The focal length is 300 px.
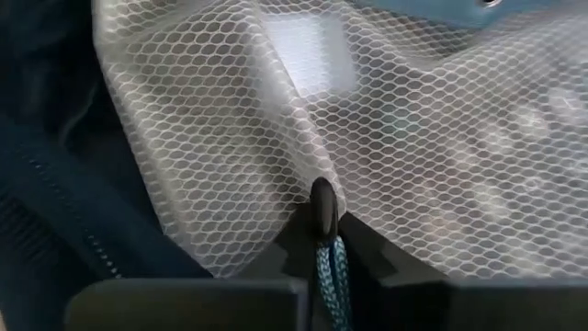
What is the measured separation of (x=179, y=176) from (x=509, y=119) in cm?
14.2

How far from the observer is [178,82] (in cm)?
10.5

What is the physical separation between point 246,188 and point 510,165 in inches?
4.47

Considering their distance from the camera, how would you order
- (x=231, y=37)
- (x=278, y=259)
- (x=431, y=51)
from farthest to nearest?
(x=431, y=51), (x=231, y=37), (x=278, y=259)

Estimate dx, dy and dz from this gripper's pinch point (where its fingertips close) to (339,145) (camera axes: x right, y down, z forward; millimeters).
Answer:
(8, -27, 13)

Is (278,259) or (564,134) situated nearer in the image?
(278,259)

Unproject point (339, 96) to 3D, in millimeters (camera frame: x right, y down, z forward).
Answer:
(19, -30, 126)

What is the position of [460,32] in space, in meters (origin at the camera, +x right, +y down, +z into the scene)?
(0.080, -0.064, 0.142)

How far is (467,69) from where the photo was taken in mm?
128

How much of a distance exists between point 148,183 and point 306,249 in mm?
62

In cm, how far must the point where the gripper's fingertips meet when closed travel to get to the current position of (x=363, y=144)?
3.6

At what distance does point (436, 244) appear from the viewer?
0.12 meters

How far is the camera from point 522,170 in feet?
0.42

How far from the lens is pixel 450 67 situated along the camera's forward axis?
12.7 cm

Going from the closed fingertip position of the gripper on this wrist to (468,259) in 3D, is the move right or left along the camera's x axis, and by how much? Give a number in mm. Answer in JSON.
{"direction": "right", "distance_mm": 56}

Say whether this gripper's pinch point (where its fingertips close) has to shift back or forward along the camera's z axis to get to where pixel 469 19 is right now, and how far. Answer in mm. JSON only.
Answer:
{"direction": "forward", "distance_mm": 33}

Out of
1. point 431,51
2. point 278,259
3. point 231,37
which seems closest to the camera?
point 278,259

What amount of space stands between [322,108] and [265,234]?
5.6 cm

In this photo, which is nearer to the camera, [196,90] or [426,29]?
[196,90]

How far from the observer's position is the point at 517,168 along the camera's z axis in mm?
128

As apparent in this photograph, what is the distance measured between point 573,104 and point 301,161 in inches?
5.04

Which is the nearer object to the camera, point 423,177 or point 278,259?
point 278,259

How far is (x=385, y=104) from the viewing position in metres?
0.12

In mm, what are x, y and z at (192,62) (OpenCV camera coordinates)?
(-36, -36, 104)

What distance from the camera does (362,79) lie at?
0.415 ft

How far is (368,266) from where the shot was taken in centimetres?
6.3

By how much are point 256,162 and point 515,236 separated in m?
0.11
